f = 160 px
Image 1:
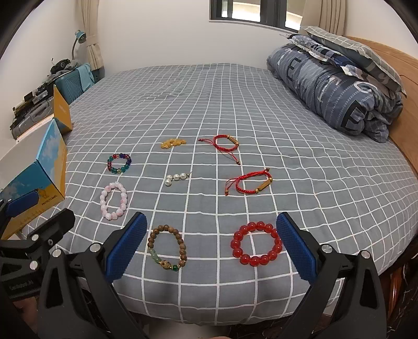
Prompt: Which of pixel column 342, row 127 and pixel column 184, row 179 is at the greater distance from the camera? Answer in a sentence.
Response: My answer is pixel column 342, row 127.

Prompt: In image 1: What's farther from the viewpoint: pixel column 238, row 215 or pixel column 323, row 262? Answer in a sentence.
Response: Pixel column 238, row 215 is the more distant one.

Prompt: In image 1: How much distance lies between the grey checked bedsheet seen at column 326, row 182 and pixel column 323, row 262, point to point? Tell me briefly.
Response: Roughly 12.2 inches.

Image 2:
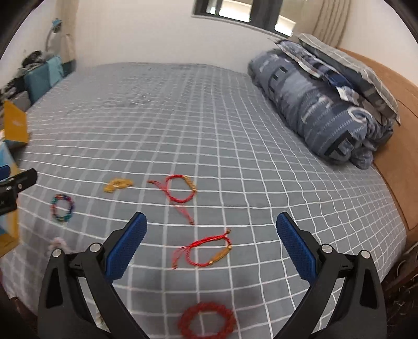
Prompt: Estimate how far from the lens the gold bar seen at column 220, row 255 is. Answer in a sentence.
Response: It's about 8.9 inches away.

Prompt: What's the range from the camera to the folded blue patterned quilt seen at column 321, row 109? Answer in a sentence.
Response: The camera is 17.0 inches from the folded blue patterned quilt seen at column 321, row 109.

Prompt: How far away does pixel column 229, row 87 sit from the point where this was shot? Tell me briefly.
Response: 32.3 inches from the camera.

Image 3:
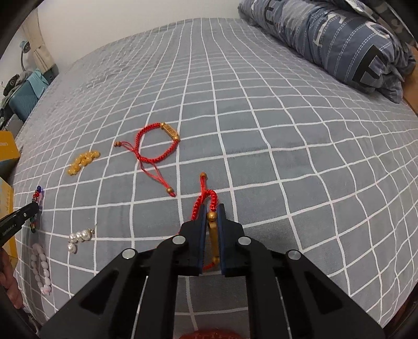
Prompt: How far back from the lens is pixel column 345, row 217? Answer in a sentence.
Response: The depth is 4.8 inches.

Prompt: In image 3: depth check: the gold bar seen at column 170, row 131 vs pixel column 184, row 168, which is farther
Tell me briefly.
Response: The gold bar seen at column 170, row 131, I'd say.

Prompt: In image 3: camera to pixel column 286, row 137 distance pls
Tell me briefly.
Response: Estimated at 7.0 inches.

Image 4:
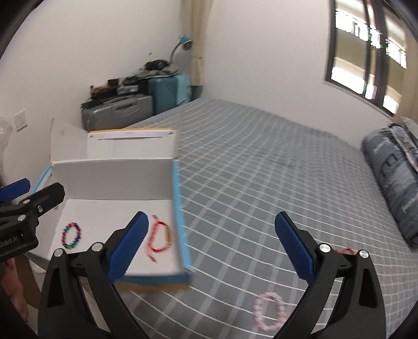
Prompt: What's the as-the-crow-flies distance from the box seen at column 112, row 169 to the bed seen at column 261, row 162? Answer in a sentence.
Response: It's about 21.2 inches.

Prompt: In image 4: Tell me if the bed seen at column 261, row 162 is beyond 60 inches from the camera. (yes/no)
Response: no

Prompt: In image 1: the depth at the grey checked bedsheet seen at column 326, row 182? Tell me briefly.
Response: 11.5 inches or so.

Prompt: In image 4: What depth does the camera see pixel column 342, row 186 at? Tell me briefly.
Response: Depth: 22.4 inches.

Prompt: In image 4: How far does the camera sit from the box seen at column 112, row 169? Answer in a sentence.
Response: The depth is 12.1 inches.

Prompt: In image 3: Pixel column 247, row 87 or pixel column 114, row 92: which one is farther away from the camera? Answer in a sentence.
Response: It would be pixel column 114, row 92.

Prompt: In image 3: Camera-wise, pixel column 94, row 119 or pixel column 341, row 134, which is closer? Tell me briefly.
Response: Pixel column 341, row 134, by the look of it.

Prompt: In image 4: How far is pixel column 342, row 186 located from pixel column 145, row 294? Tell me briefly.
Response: 32.2 inches

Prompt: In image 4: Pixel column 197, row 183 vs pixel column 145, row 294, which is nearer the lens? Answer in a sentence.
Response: I'd say pixel column 145, row 294.

